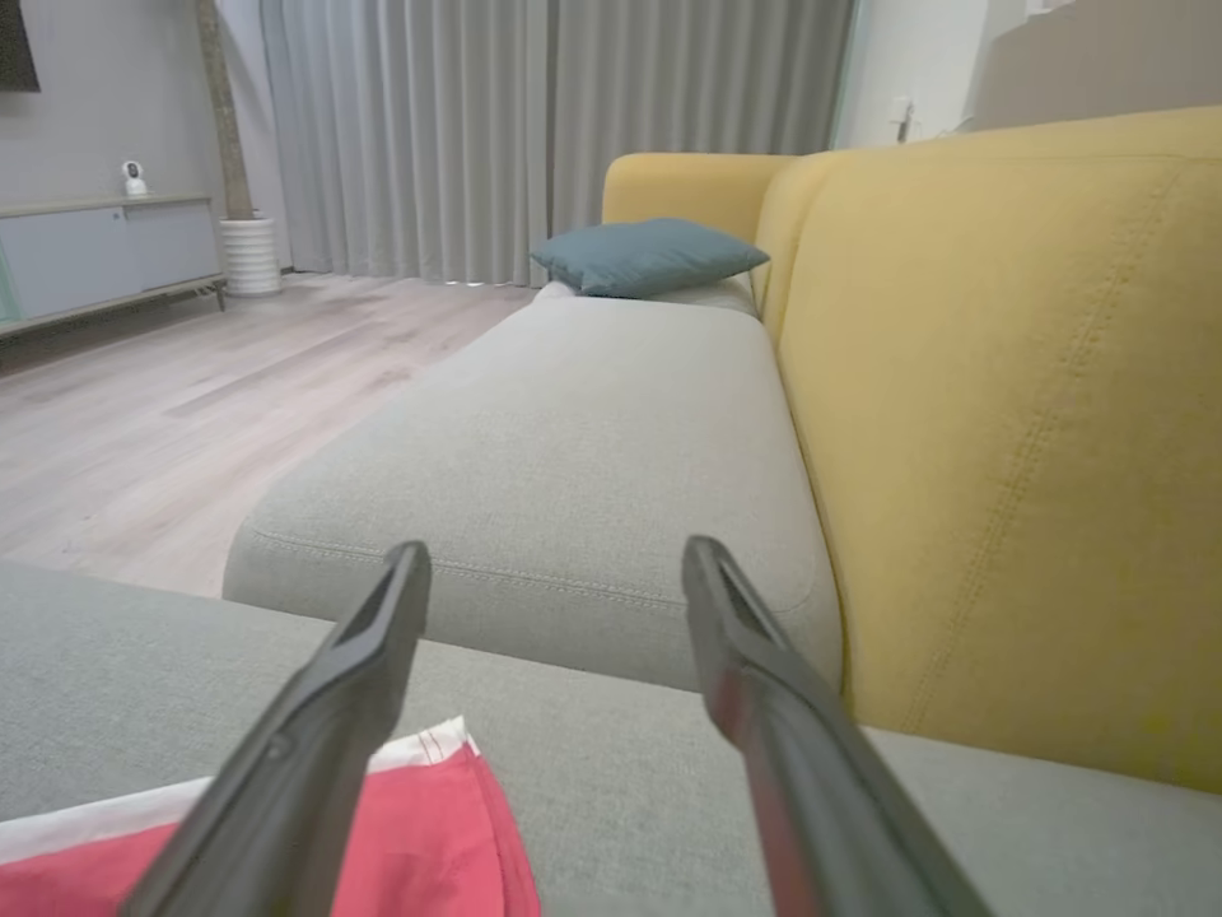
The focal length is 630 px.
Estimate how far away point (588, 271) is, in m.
1.481
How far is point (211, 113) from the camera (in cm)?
299.8
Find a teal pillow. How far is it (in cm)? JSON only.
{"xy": [616, 259], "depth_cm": 149.0}
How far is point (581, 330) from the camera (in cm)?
111.6
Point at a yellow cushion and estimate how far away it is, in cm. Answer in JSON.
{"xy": [1069, 345], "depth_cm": 31.6}
